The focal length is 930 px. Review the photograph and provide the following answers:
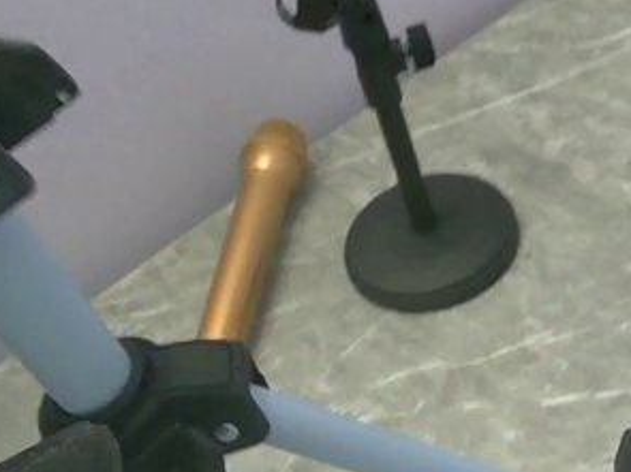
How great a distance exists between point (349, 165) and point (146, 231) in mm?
166

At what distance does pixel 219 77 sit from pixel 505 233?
26.0cm

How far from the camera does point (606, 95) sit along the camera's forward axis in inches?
26.18

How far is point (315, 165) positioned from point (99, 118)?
0.158 meters

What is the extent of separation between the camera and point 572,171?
0.616 metres

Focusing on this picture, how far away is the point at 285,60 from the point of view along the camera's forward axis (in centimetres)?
73.8

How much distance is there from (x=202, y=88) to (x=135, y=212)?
106 mm

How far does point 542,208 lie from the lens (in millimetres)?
601

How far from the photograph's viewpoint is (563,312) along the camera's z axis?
0.533 metres

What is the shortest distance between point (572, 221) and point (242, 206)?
0.223 m

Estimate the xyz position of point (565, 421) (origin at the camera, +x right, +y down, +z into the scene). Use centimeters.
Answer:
(13.3, 9.9, 47.8)

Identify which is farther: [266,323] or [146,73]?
[146,73]

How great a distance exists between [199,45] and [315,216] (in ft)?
0.490

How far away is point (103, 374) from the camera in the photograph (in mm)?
199

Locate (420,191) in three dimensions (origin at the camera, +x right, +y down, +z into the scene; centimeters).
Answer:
(6.6, -2.7, 57.5)

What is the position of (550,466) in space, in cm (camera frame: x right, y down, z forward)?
(12.2, 11.9, 46.2)

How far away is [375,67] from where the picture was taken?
0.516 metres

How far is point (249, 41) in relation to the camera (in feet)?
2.343

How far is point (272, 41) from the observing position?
28.54 inches
